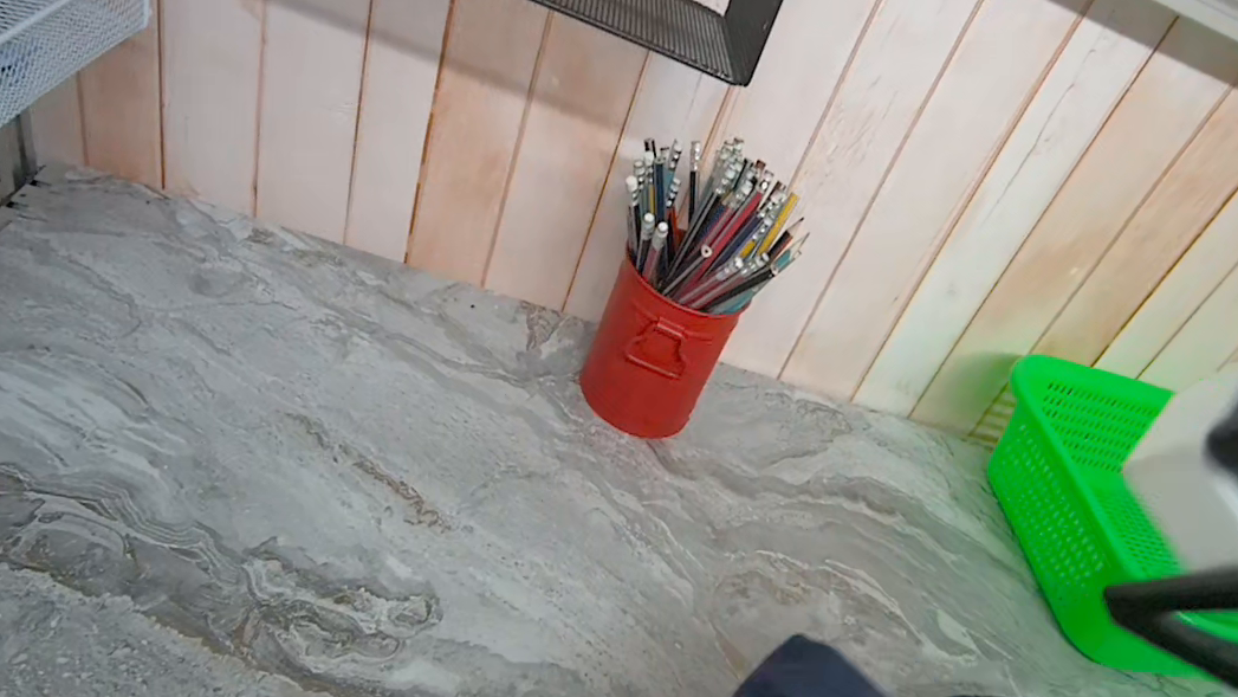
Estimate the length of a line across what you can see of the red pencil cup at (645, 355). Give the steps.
Actual span ≈ 8.4 cm
Edges: (598, 331), (705, 385)
Apparent span = √((705 - 598)² + (385 - 331)²) = 120 px
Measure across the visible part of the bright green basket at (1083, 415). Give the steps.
Actual span ≈ 24.2 cm
Edges: (1072, 364), (1103, 664)
Apparent span = √((1103 - 1072)² + (664 - 364)²) = 302 px
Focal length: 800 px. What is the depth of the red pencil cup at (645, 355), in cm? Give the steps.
Depth = focal length × actual span / apparent span = 800 × 8.4 / 120 = 56.0 cm
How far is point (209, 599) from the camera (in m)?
0.402
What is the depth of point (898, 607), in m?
0.567
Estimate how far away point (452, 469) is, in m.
0.512
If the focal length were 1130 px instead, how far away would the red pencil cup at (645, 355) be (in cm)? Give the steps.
Depth = focal length × actual span / apparent span = 1130 × 8.4 / 120 = 79.1 cm
